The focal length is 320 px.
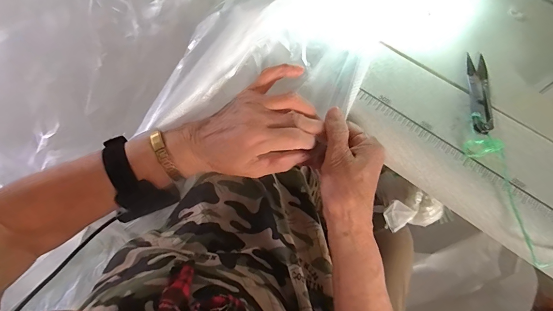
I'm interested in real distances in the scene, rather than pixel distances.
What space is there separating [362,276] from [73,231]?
0.28 m

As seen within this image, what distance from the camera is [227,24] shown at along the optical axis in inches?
12.36

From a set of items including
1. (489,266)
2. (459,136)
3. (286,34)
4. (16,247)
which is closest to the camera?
(16,247)

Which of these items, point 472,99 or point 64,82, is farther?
point 64,82

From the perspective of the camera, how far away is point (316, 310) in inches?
15.51

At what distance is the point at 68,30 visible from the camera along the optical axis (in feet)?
1.52

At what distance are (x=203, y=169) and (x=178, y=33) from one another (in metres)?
0.17

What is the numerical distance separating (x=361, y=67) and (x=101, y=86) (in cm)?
33.1

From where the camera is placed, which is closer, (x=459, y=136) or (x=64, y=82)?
(x=459, y=136)

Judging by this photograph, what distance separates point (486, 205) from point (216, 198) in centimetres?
34.1

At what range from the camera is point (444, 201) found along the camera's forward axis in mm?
326

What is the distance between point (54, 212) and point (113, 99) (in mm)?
196

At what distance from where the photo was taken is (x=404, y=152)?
32.2cm

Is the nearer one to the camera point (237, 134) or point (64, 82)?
point (237, 134)

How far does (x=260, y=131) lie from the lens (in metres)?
0.28

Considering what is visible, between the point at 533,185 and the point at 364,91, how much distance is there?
183mm

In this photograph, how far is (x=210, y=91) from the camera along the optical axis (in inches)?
12.72

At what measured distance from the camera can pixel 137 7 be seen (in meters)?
0.35

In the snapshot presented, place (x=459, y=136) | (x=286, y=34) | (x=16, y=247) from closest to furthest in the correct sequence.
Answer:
(x=16, y=247) < (x=459, y=136) < (x=286, y=34)

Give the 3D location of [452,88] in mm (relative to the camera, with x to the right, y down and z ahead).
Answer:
(188, -71, 341)

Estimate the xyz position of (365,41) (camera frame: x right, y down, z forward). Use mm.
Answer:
(101, -129, 359)

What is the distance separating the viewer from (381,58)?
354 millimetres

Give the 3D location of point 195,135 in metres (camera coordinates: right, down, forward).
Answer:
(-0.080, -0.020, 0.316)
